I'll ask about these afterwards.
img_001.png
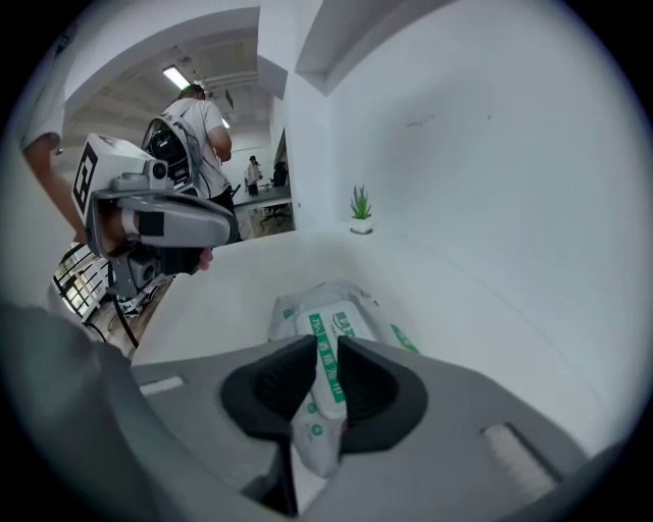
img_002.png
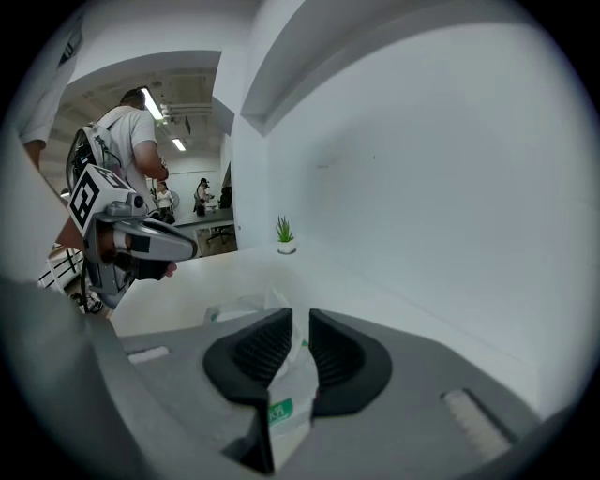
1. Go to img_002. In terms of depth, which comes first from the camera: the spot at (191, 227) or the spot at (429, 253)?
The spot at (429, 253).
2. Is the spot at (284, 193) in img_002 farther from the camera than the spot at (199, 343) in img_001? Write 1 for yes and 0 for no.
1
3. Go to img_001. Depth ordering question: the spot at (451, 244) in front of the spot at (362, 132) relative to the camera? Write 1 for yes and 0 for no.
1
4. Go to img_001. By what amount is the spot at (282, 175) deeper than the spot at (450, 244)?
~96.8 in.
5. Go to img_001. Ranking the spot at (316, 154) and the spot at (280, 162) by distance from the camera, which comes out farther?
The spot at (280, 162).
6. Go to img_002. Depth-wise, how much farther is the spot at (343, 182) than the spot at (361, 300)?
~3.3 in.
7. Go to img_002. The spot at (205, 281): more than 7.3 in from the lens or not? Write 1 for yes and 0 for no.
1
